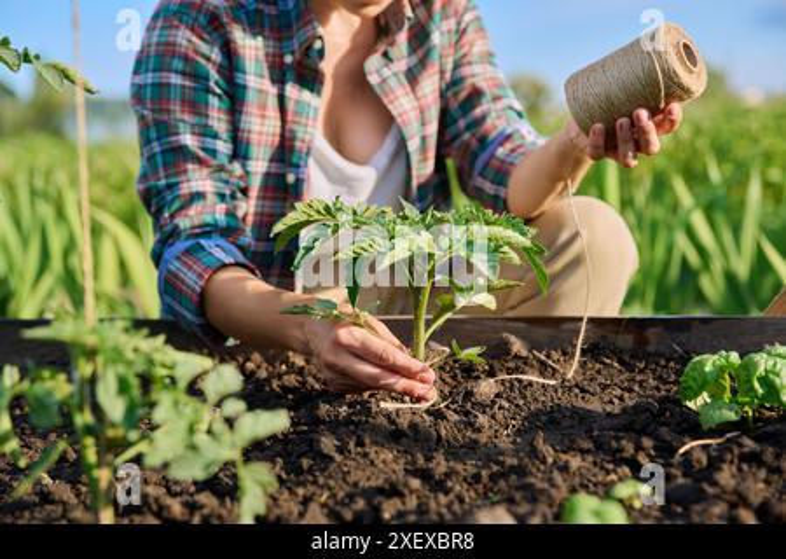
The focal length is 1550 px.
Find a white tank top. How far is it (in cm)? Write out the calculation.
Position in the image: (360, 175)
Edges: (310, 175), (407, 172)
Span in the image = sqrt((407 - 310)^2 + (175 - 172)^2) = 97 px
True span ≈ 13.4 cm
Distance from the camera = focal length * true span / span in the image = 1550 * 13.4 / 97 = 214.1 cm
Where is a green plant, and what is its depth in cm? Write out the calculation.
Position in the image: (413, 255)
Edges: (276, 245), (542, 266)
Span in the image = sqrt((542 - 276)^2 + (266 - 245)^2) = 267 px
True span ≈ 26.8 cm
Distance from the camera = focal length * true span / span in the image = 1550 * 26.8 / 267 = 155.6 cm
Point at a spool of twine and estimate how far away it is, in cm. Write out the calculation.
Position in the image: (638, 79)
Edges: (570, 107), (699, 53)
Span in the image = sqrt((699 - 570)^2 + (107 - 53)^2) = 140 px
True span ≈ 15.8 cm
Distance from the camera = focal length * true span / span in the image = 1550 * 15.8 / 140 = 174.9 cm
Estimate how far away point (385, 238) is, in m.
1.525
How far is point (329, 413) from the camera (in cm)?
160.5
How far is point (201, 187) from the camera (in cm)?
191.7
